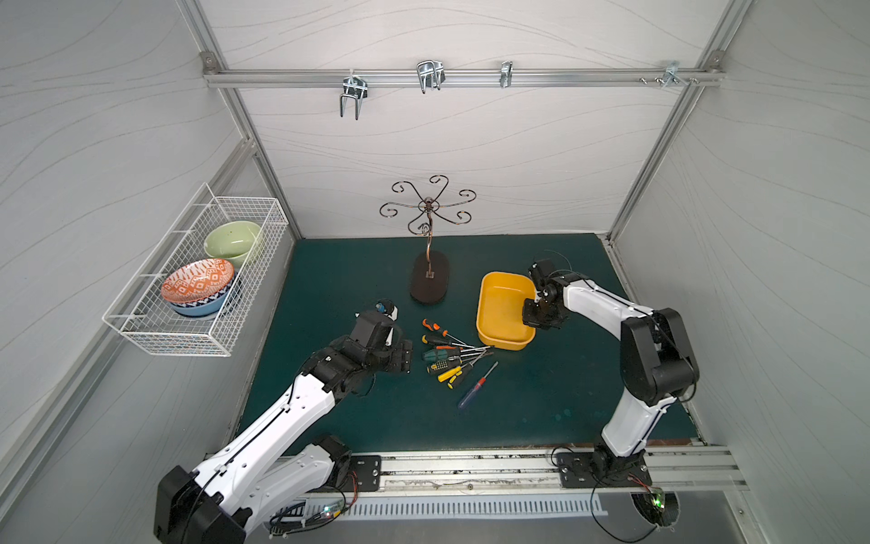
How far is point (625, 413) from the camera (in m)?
0.589
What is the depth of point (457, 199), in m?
0.872
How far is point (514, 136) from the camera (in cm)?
97.0
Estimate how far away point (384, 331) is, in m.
0.604
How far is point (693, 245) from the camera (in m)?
0.865
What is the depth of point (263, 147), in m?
0.976
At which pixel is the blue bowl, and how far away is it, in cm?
(210, 305), 58.3 cm
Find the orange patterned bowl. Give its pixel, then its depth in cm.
(208, 277), 65.7 cm
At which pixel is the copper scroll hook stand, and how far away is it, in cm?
(421, 224), 79.8 cm
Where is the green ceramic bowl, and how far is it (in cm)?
(233, 240), 75.0 cm
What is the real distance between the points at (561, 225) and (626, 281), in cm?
29.6
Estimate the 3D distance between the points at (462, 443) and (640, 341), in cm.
49.5
